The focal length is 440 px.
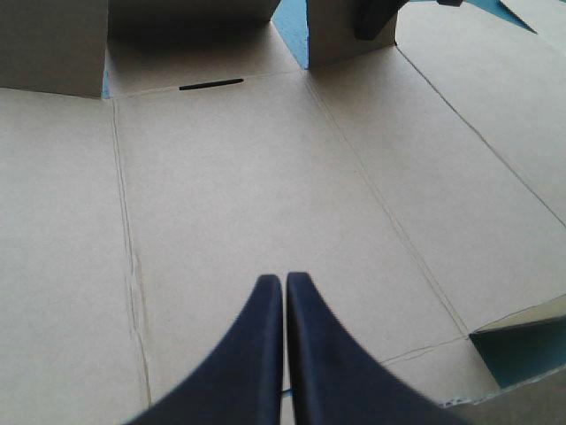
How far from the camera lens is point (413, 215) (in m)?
0.32

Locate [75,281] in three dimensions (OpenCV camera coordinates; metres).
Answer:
(-0.126, 0.056, 0.273)

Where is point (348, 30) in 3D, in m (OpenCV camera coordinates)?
(0.070, -0.161, 0.441)

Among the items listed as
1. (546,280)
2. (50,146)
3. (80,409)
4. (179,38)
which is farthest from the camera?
(179,38)

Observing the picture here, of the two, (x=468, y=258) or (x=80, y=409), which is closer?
(x=80, y=409)

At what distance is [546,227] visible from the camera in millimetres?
312

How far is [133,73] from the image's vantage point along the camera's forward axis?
42.4cm

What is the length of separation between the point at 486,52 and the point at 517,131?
13.0cm

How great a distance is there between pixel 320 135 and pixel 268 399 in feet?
1.05

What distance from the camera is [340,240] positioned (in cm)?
29.9

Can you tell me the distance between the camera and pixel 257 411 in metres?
0.06

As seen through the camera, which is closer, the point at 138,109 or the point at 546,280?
the point at 546,280

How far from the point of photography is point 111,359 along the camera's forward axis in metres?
0.24

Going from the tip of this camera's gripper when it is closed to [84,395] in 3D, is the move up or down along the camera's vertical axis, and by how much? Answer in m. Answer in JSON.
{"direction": "down", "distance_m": 0.074}

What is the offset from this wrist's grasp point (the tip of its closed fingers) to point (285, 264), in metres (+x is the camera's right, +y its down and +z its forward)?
(0.002, 0.017, 0.165)

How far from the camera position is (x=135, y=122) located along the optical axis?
0.38 metres

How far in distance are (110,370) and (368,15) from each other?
0.37 meters

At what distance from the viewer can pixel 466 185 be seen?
337 millimetres

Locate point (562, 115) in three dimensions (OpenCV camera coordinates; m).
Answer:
(0.256, -0.068, 0.399)

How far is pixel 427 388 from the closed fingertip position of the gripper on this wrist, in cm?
15.8

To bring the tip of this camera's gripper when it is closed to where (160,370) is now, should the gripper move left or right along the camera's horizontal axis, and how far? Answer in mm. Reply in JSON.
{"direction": "left", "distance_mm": 66}

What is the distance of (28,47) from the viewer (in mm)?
364

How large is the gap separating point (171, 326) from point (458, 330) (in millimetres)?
168

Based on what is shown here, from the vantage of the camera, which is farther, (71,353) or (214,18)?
(214,18)

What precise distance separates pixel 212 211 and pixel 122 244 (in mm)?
64

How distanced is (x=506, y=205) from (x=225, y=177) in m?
0.21

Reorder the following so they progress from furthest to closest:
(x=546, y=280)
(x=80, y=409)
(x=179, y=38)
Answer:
(x=179, y=38) > (x=546, y=280) > (x=80, y=409)
